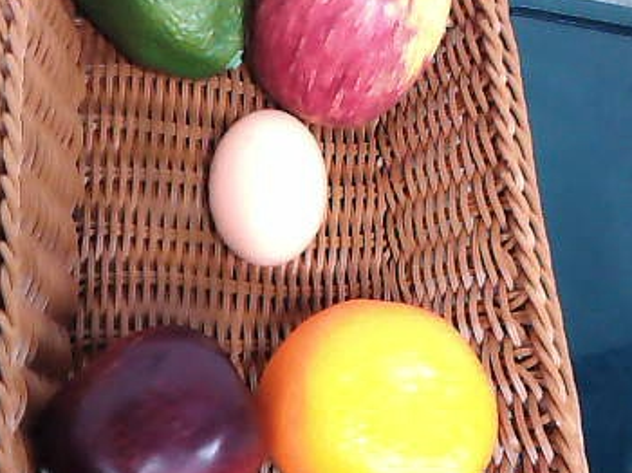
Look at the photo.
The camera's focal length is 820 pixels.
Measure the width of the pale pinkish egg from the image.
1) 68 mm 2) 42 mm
2) 42 mm
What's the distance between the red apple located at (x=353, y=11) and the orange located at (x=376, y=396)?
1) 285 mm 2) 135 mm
2) 135 mm
